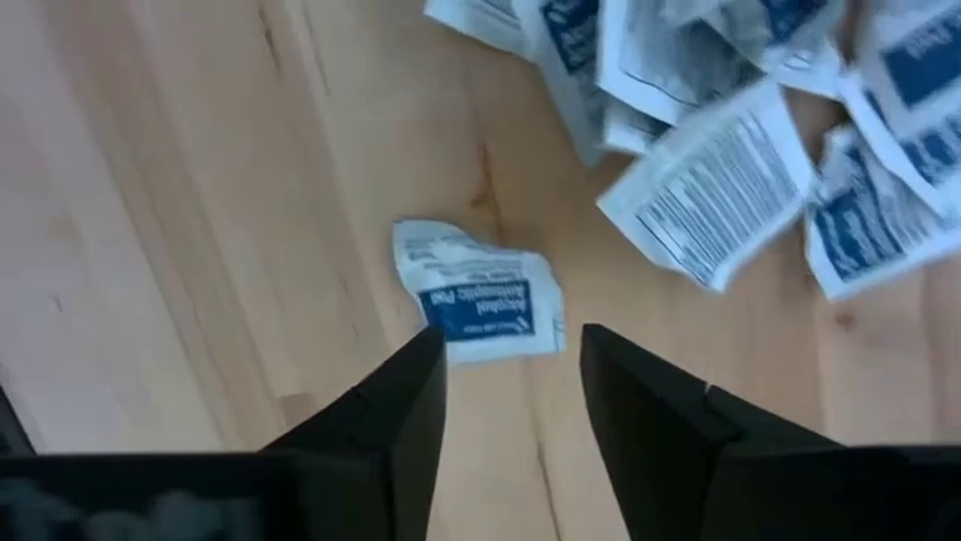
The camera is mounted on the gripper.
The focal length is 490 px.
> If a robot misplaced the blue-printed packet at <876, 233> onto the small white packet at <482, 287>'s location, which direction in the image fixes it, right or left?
right
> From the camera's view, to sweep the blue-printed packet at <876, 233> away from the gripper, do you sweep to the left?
no
